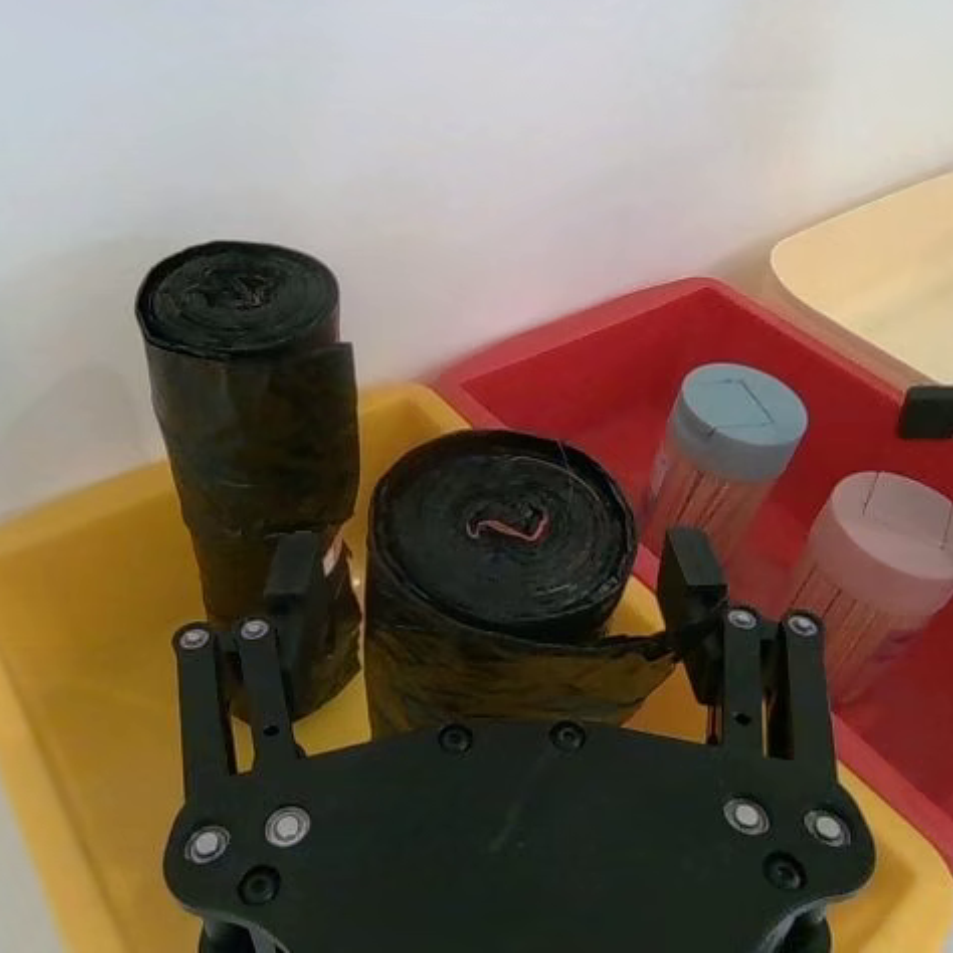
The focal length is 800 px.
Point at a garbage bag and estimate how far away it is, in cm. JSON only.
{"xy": [238, 318], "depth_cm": 17.0}
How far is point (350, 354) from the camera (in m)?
0.188
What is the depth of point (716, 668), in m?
0.141
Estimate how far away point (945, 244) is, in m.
0.569
